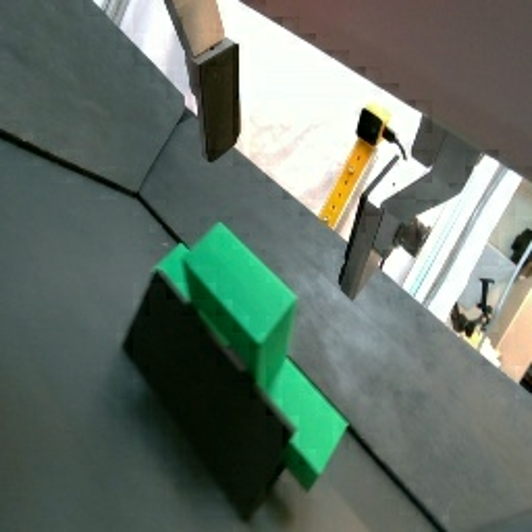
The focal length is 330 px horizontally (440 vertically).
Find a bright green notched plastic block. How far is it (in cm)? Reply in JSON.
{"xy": [250, 306], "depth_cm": 17.2}
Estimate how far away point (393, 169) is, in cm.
10.0
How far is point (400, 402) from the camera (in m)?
0.399
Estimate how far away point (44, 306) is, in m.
0.204
